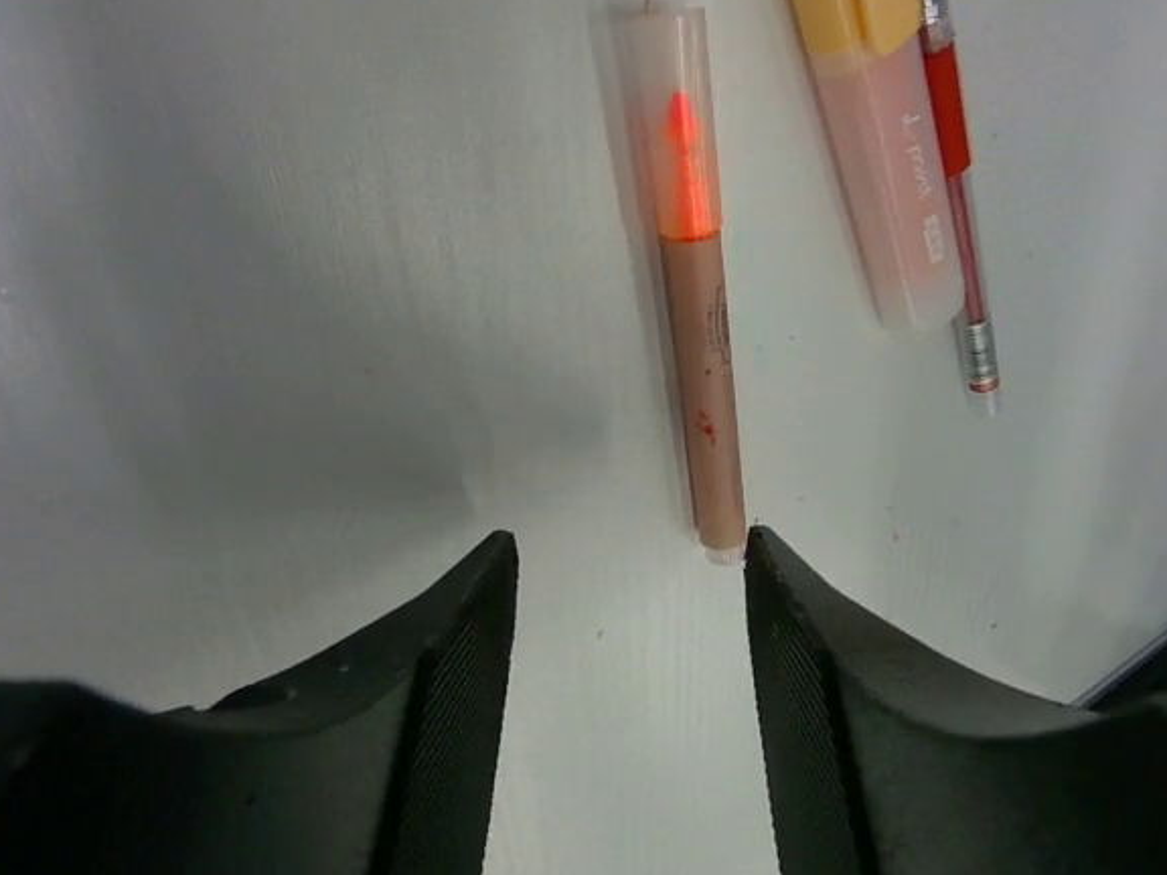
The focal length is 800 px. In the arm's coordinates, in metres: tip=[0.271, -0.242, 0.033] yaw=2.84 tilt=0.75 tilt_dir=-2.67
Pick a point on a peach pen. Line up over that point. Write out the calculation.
Peach pen: pixel (856, 1)
Going straight down, the gripper lands at: (560, 495)
Offset right in the picture ≈ 0.058 m
Offset up in the picture ≈ 0.094 m
Picture right, in the arm's axes = (cos(yaw), sin(yaw)) = (cos(2.84), sin(2.84)) = (-0.955, 0.297)
Picture up, in the arm's axes = (-sin(yaw), cos(yaw)) = (-0.297, -0.955)
Move = offset right * picture right + offset up * picture up = 0.058 * (-0.955, 0.297) + 0.094 * (-0.297, -0.955) = (-0.083, -0.073) m
Target = tip + move = (0.271, -0.242) + (-0.083, -0.073) = (0.188, -0.315) m
Length of the move = sqrt((-0.083)^2 + (-0.073)^2) = 0.111 m
Lined up before the move (within 0.02 m)? 0.111 >= 0.02, so no
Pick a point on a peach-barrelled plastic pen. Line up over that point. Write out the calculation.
Peach-barrelled plastic pen: pixel (671, 57)
Going straight down, the gripper lands at: (560, 495)
Offset right in the picture ≈ 0.024 m
Offset up in the picture ≈ 0.084 m
Picture right, in the arm's axes = (cos(yaw), sin(yaw)) = (cos(2.84), sin(2.84)) = (-0.955, 0.297)
Picture up, in the arm's axes = (-sin(yaw), cos(yaw)) = (-0.297, -0.955)
Move = offset right * picture right + offset up * picture up = 0.024 * (-0.955, 0.297) + 0.084 * (-0.297, -0.955) = (-0.048, -0.073) m
Target = tip + move = (0.271, -0.242) + (-0.048, -0.073) = (0.223, -0.315) m
Length of the move = sqrt((-0.048)^2 + (-0.073)^2) = 0.087 m
Lined up before the move (within 0.02 m)? 0.087 >= 0.02, so no
